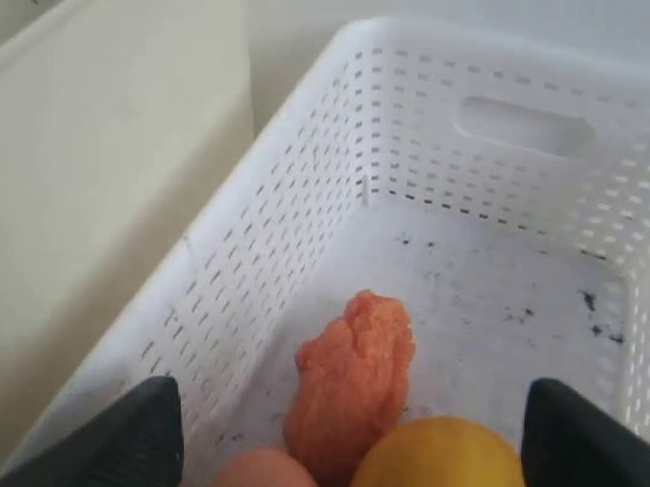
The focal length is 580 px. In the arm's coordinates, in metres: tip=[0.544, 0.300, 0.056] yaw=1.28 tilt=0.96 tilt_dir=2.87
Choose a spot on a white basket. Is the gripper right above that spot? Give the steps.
White basket: at (272, 270)
Where the gripper would land: (357, 477)
Error right in the image: about -0.029 m
Error up in the image: about 0.070 m
Image right, in the arm's axes = (cos(yaw), sin(yaw)) = (cos(1.28), sin(1.28)) = (0.287, 0.958)
Image up, in the arm's axes = (-sin(yaw), cos(yaw)) = (-0.958, 0.287)
Move = error right * image right + error up * image up = -0.029 * (0.287, 0.958) + 0.070 * (-0.958, 0.287) = (-0.075, -0.008) m
Target = tip + move = (0.544, 0.300) + (-0.075, -0.008) = (0.469, 0.292) m
Distance to move = sqrt((-0.075)^2 + (-0.008)^2) = 0.075 m
Lined up (within 0.02 m)? 0.075 >= 0.02, so no
